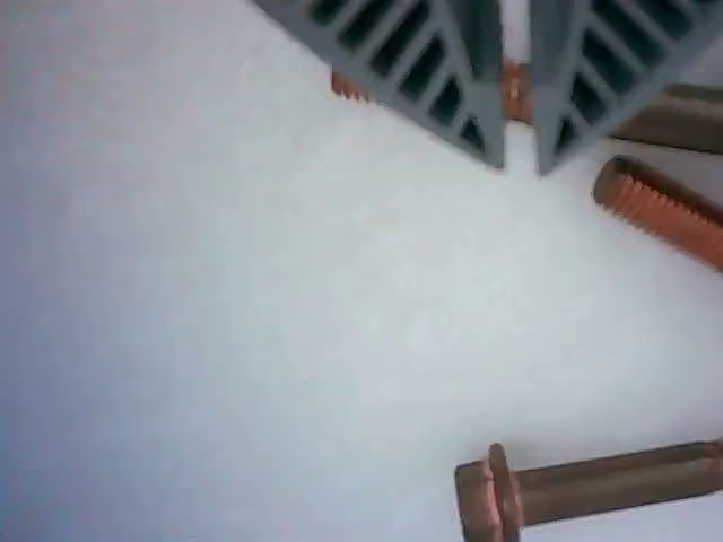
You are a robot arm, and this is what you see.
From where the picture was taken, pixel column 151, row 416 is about 7.1 in away.
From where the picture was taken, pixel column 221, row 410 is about 7.1 in away.
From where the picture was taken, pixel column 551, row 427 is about 6.9 in away.
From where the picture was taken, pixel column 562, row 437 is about 6.8 in away.
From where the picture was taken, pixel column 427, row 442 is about 6.8 in away.
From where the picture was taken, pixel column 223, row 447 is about 6.9 in away.
